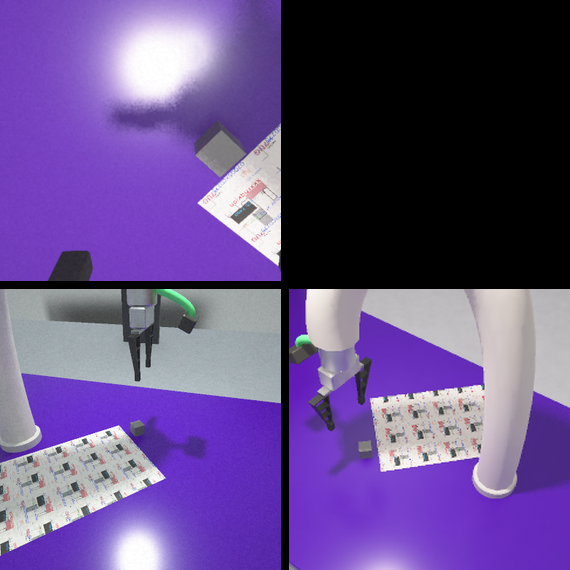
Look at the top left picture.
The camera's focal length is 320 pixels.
Which way must you shift to be aligned with the block: left or right? -> Right
How far forward until the jaws are level with the block? Use inches. -> 4.7 inches
